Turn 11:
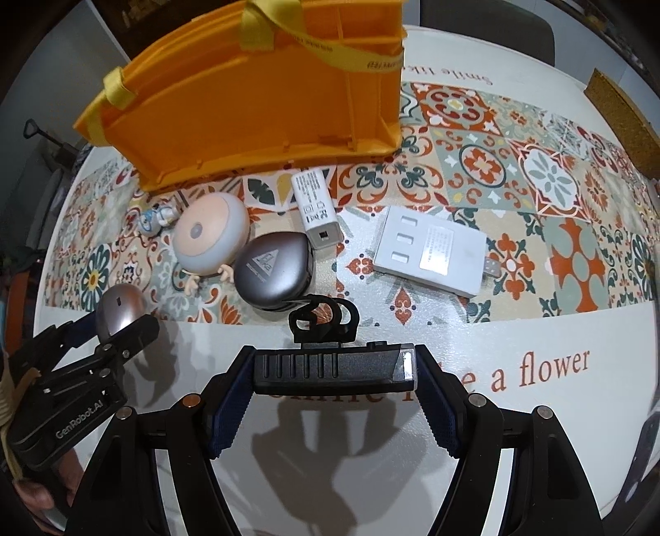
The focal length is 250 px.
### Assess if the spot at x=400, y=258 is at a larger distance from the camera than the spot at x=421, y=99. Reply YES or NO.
NO.

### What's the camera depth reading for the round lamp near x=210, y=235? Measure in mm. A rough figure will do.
168 millimeters.

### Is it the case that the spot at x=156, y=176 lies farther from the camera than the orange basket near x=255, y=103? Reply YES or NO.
YES.

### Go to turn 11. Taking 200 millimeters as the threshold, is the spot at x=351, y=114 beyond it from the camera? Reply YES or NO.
NO.

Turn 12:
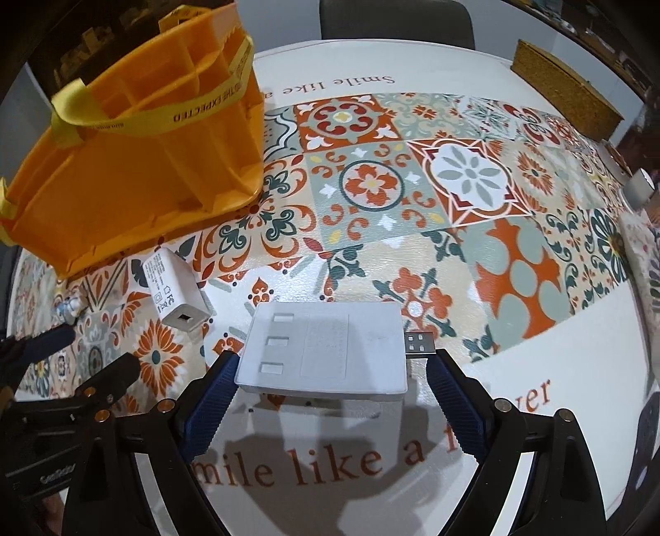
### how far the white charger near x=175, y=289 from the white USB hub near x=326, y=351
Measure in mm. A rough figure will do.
94 millimeters.

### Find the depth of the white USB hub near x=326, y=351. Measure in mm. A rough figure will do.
110 millimeters.

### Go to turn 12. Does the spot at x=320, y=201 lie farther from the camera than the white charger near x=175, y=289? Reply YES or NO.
YES.

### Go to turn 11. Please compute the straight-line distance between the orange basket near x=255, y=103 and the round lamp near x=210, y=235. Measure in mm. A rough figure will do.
106 millimeters.

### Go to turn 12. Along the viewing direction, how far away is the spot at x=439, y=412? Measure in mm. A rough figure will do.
127 millimeters.

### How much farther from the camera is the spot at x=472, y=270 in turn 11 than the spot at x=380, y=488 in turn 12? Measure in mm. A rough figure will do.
39 millimeters.

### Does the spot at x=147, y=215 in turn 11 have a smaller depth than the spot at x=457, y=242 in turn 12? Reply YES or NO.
NO.

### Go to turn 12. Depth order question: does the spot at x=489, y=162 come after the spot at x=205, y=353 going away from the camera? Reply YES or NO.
YES.

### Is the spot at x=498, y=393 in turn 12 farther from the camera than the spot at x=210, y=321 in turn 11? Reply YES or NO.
NO.

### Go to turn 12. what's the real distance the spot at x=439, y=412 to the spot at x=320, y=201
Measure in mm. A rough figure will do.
163 millimeters.

